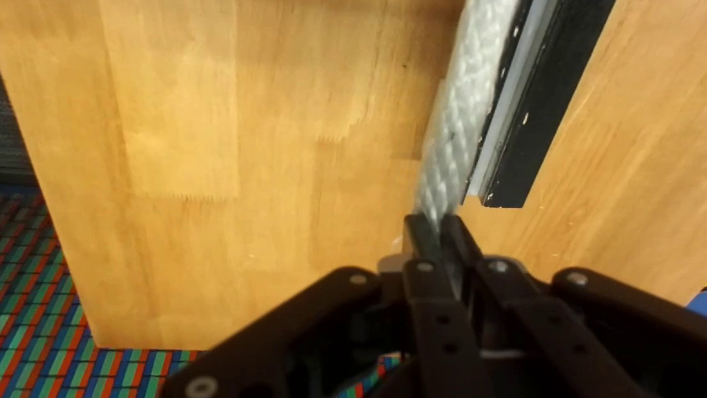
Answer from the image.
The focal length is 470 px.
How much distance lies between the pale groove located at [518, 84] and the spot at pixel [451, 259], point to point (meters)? 0.144 m
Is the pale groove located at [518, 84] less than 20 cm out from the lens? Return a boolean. false
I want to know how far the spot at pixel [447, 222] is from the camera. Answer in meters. 0.160 m
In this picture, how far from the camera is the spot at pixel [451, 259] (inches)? 5.8 in
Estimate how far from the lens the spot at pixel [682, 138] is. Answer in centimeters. 35.0 cm
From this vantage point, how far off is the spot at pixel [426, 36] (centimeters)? 29.0 cm
